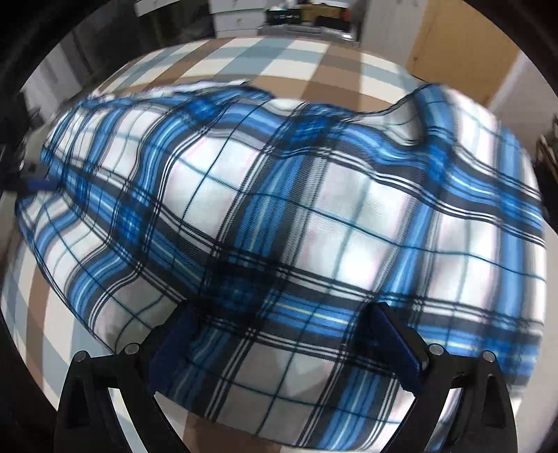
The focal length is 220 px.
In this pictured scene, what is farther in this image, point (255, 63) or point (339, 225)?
point (255, 63)

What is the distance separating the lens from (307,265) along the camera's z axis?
0.330ft

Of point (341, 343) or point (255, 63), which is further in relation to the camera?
point (255, 63)

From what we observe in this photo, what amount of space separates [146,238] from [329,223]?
0.355 feet

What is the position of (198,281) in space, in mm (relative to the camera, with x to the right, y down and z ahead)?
(-46, 22, 111)

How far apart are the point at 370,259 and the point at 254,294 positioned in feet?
0.195

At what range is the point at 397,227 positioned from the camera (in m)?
0.102

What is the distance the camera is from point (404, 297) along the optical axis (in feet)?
0.328

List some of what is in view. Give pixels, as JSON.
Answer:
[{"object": "wooden door", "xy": [453, 45]}]

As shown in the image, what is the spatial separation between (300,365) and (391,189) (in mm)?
101

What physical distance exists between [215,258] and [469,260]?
0.470 ft

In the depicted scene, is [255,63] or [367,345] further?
[255,63]

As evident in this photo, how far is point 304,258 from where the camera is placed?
0.331 feet

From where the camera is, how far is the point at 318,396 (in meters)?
0.086

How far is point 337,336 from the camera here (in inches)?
3.86

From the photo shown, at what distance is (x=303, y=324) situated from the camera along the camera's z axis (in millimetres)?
99

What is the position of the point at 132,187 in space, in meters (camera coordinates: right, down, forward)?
(-0.102, -0.036, 0.118)

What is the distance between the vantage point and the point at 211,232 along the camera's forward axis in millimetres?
110
